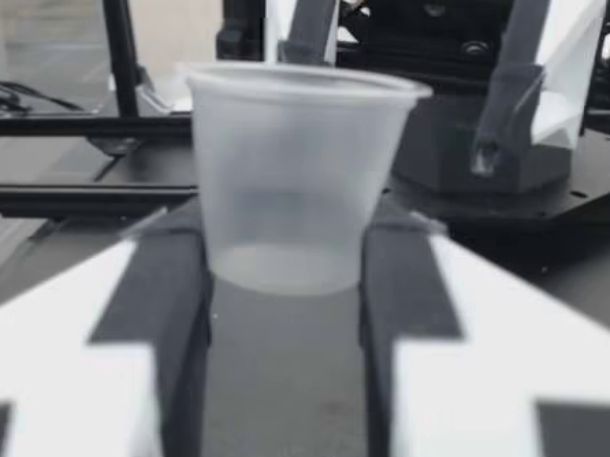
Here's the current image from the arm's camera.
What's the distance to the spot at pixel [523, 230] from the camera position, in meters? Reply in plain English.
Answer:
The z-distance from the camera to the spot at pixel [523, 230] is 0.527m.
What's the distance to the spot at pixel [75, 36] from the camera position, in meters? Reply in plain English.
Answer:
The z-distance from the camera to the spot at pixel [75, 36] is 4.282m.
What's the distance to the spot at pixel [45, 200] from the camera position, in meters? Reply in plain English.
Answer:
The z-distance from the camera to the spot at pixel [45, 200] is 0.685m.
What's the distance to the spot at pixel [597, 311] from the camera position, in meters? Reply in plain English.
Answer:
The z-distance from the camera to the spot at pixel [597, 311] is 0.469m.
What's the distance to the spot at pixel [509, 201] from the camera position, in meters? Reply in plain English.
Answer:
The z-distance from the camera to the spot at pixel [509, 201] is 0.541m.
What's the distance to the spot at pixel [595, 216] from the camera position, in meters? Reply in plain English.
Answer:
The z-distance from the camera to the spot at pixel [595, 216] is 0.548m.
